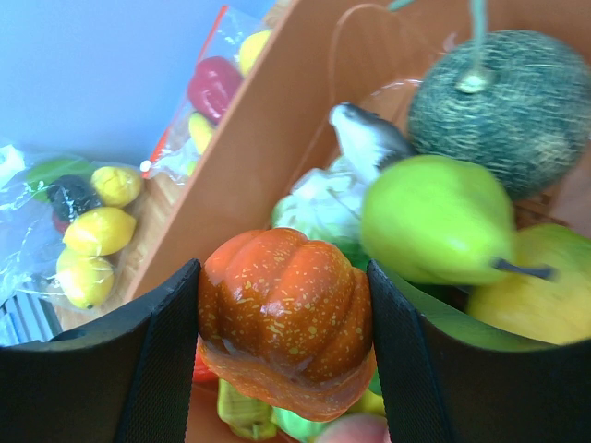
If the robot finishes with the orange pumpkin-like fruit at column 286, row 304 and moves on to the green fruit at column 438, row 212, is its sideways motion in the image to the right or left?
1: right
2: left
1
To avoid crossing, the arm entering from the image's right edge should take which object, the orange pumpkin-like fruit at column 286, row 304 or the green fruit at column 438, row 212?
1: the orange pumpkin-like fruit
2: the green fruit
2
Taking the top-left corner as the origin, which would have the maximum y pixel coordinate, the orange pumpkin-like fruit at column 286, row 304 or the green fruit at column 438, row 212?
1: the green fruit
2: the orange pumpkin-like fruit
2
